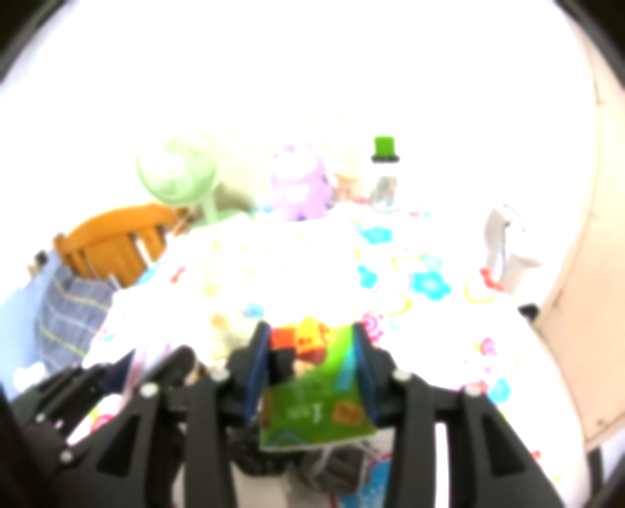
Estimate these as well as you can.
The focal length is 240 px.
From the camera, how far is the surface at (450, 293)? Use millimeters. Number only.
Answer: 307
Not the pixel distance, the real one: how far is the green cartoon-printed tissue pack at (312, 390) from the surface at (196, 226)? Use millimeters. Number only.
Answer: 624
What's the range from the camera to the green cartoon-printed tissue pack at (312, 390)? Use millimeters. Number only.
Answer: 91
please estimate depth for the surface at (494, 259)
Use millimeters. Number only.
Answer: 758
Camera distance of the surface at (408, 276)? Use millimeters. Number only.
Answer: 351
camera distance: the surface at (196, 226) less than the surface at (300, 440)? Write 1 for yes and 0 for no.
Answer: 0
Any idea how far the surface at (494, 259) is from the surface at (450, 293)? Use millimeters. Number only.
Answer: 702
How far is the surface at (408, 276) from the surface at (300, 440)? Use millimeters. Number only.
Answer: 319
